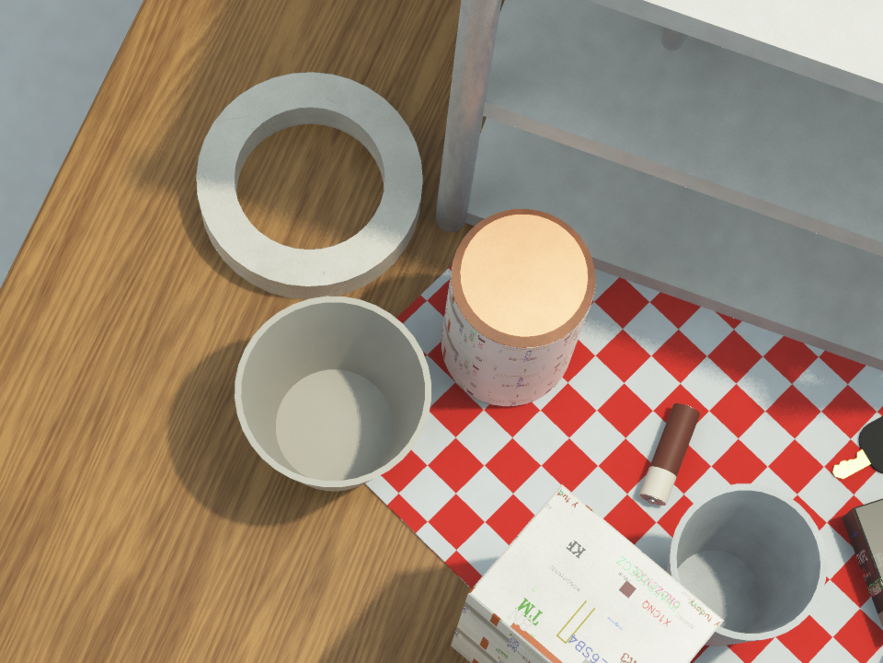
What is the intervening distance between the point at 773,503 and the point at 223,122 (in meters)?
0.340

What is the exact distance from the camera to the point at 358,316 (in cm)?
106.7

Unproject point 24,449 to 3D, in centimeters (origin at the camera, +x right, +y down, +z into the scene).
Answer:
(-20.7, 5.9, 111.4)

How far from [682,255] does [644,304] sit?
0.105ft

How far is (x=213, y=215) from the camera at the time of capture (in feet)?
3.690

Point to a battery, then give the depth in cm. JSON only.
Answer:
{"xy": [670, 454], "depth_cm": 110.9}

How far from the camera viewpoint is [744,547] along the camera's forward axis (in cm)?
109.1

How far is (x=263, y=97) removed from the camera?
114.3cm

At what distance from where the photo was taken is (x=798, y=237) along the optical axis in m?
1.140

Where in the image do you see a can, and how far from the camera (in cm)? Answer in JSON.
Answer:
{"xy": [516, 306], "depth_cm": 101.4}

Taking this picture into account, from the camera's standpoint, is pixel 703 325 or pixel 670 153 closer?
pixel 670 153

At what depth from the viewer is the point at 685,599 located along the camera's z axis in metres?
0.936

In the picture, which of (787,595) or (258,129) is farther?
(258,129)

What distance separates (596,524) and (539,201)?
0.246 m

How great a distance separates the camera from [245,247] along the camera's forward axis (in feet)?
3.678

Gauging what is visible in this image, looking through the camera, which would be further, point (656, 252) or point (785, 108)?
point (656, 252)

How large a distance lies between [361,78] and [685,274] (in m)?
0.199

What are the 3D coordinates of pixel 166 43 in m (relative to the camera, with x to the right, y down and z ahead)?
(-0.144, -0.150, 1.174)

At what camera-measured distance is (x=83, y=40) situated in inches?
72.01
